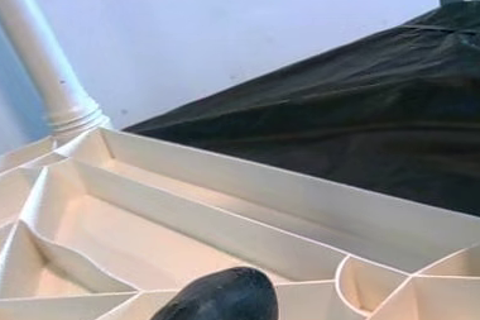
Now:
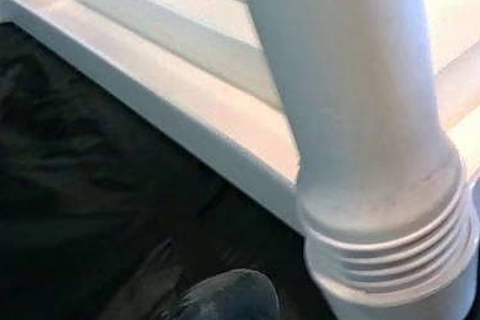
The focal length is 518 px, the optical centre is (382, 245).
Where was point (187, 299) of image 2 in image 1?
on the gripper
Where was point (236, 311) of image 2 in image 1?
on the gripper
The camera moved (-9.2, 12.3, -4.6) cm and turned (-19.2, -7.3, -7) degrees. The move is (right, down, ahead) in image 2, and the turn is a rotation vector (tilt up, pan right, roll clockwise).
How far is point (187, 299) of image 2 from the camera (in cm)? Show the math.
Same point in image 1: it moves with the camera, so can't triangulate
Depth ≈ 7.8 cm
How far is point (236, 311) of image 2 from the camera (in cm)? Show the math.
Same point in image 1: it moves with the camera, so can't triangulate
Depth ≈ 8.3 cm
